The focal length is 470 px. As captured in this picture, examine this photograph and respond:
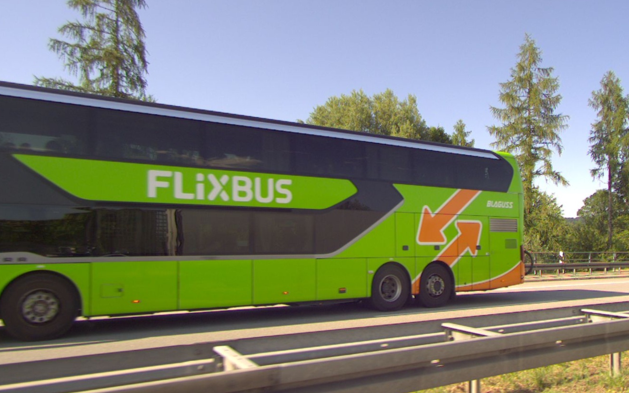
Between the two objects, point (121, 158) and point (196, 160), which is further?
point (196, 160)

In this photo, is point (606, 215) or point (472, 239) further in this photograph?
point (606, 215)

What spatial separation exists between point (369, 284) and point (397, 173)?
2601 mm

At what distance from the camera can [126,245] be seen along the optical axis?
8.25 metres

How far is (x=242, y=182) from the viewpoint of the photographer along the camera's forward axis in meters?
9.26

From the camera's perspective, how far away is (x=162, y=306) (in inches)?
332

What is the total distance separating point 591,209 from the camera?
3046 centimetres

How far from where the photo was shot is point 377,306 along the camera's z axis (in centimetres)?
1040

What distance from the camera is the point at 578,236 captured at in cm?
2909

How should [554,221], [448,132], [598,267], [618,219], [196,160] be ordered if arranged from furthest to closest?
1. [448,132]
2. [618,219]
3. [598,267]
4. [554,221]
5. [196,160]

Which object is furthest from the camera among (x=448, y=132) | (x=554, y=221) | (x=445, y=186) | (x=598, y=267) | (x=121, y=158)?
(x=448, y=132)

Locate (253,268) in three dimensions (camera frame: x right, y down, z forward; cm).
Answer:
(-116, 135, 918)

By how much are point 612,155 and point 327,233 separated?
28.4m

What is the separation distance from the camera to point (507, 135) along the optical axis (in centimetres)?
3173

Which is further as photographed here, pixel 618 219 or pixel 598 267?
pixel 618 219

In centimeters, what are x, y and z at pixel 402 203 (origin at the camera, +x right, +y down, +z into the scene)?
(204, 16, 1079)

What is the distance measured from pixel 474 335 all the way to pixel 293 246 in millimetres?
6603

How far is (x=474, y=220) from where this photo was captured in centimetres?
1187

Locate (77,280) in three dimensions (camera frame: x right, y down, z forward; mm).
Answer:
(-3814, 1328, 7929)

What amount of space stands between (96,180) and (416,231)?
6731mm

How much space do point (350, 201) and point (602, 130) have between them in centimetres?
2989

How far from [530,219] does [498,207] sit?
1309mm

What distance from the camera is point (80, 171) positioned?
8013 millimetres
